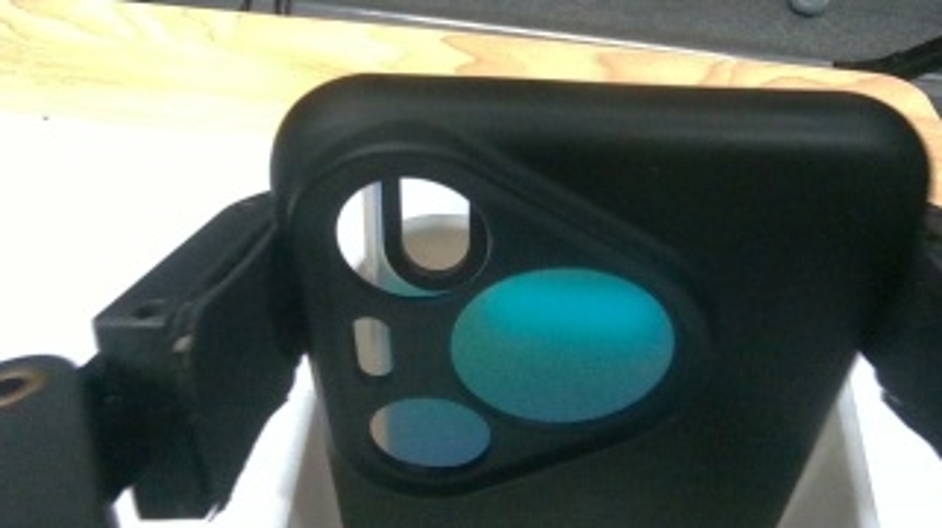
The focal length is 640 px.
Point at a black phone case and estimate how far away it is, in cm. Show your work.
Location: (597, 277)
Edges: (306, 308), (887, 308)
Apparent size = 887 − 306 = 581 px
Real size ≈ 7.5 cm
Depth = focal length × real size ÷ apparent size = 640 × 7.5 ÷ 581 = 8.3 cm
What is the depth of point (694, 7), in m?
1.290
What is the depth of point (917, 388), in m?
0.079
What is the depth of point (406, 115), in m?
0.072
